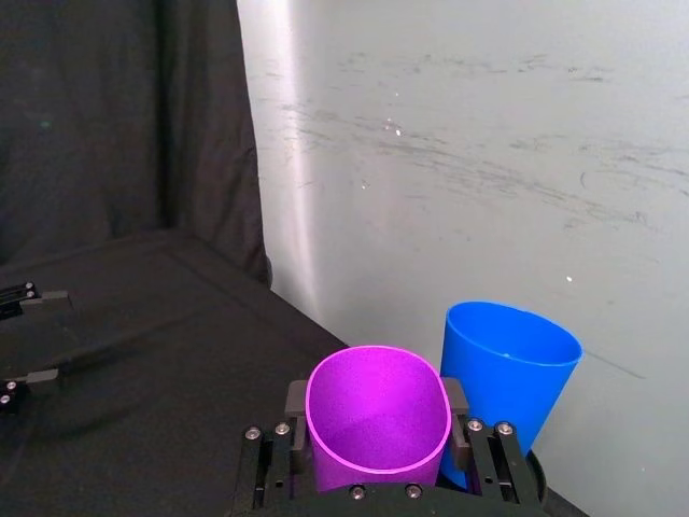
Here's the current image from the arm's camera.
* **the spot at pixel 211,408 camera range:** 398 mm
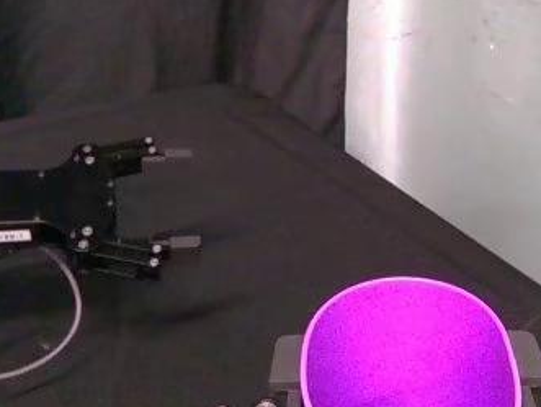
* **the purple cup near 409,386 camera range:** 173 mm
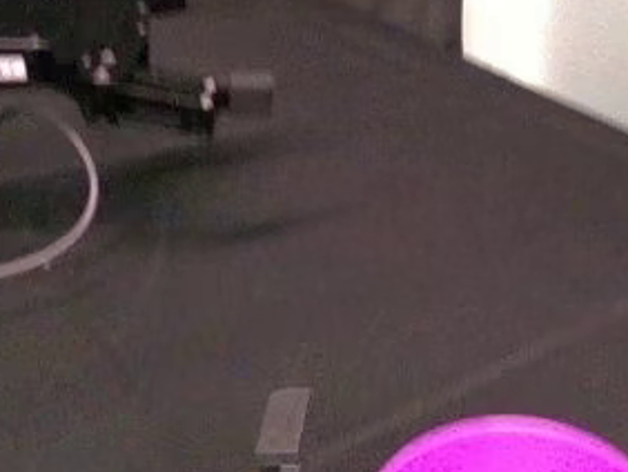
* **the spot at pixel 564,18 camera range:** 986 mm
